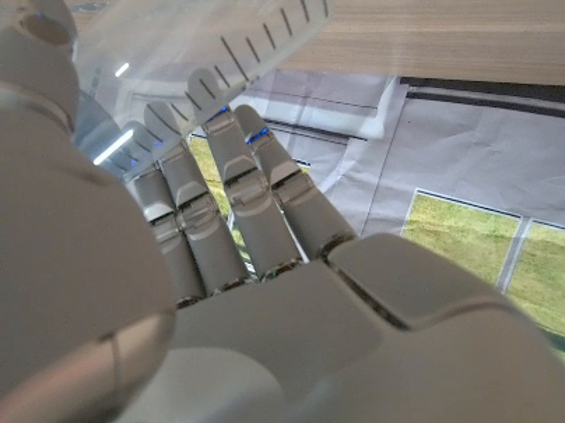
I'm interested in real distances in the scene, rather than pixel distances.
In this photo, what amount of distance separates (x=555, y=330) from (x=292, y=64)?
439 millimetres

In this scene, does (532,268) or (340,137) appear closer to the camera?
(532,268)

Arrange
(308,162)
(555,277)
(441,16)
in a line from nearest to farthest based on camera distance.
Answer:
(441,16), (555,277), (308,162)

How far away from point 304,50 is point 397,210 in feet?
0.770

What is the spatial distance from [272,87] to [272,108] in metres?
0.032

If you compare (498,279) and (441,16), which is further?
(498,279)

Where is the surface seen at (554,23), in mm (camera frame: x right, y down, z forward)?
(188, -123, 263)

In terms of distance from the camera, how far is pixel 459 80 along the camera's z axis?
0.442 meters

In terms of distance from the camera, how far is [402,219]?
18.49 inches

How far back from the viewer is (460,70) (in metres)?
0.396

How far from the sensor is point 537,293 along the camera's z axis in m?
0.418

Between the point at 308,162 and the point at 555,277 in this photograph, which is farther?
the point at 308,162

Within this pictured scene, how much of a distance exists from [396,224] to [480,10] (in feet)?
0.865

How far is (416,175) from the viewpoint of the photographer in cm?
46.3

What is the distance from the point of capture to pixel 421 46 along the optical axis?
0.340 meters

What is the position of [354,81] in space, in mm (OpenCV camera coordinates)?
(100, -175, 486)

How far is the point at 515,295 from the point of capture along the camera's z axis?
0.425m

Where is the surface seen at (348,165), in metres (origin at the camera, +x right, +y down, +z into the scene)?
(0.094, -0.063, 0.494)

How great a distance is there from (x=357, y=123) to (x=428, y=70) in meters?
0.105

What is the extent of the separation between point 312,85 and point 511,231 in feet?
1.018

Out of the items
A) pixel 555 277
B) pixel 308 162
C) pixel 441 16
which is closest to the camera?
pixel 441 16

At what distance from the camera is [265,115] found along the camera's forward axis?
53.8 centimetres

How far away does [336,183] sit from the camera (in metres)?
0.501
